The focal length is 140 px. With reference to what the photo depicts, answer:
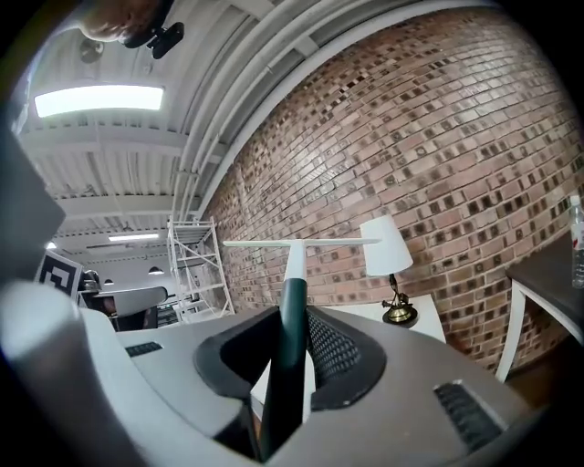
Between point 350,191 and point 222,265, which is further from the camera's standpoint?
point 222,265

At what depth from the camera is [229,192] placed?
5.105 feet

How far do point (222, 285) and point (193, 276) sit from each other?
1014mm

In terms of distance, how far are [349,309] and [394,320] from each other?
0.952 feet

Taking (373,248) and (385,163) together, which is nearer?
(373,248)

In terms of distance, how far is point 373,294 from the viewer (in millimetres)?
595

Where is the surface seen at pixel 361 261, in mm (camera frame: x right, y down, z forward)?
(344, 135, 635)

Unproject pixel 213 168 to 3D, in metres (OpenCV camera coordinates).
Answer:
(-1.419, -1.195, 2.151)

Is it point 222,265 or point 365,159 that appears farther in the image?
point 222,265

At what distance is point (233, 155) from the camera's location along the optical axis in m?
1.49

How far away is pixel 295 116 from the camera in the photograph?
0.85m

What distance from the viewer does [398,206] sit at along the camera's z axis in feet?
1.69

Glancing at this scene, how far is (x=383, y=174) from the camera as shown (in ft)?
1.78

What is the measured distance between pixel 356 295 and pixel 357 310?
8.0 cm

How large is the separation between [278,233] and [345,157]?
0.66 m

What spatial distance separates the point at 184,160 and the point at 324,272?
6.598 ft

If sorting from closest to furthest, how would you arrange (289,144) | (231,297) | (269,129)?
(289,144)
(269,129)
(231,297)

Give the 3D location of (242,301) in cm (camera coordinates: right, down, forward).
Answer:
(-60.0, 80.3, 149.4)

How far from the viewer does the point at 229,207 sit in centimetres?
155.8

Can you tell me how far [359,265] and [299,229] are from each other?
1.387ft

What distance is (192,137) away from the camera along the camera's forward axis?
110.9 cm

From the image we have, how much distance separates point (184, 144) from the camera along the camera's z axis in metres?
1.32

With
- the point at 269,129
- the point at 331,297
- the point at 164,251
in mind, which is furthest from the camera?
the point at 164,251
